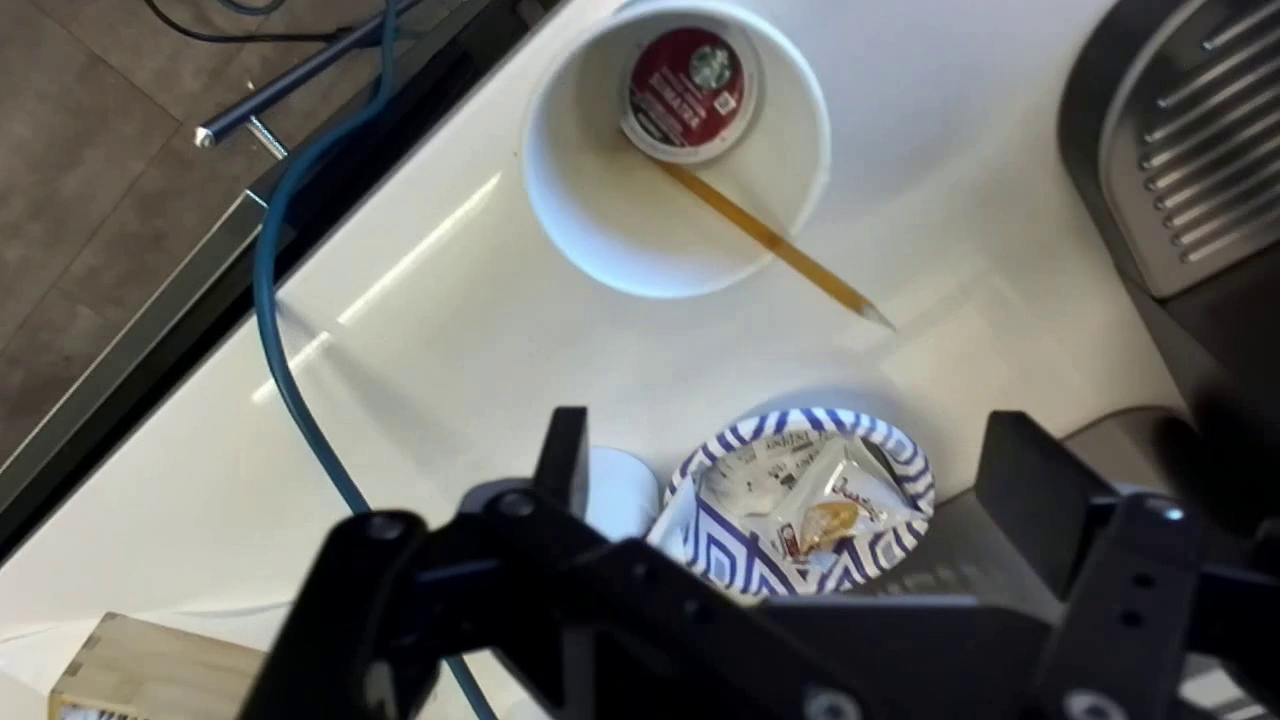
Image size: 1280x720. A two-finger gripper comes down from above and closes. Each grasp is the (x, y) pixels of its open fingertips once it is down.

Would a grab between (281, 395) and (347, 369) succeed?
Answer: Yes

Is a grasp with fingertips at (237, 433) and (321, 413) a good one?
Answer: No

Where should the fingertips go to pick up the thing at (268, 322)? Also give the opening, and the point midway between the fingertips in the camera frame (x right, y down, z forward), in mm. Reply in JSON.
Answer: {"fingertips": [[281, 408], [366, 387]], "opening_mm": 51, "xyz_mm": [-169, 19, 385]}

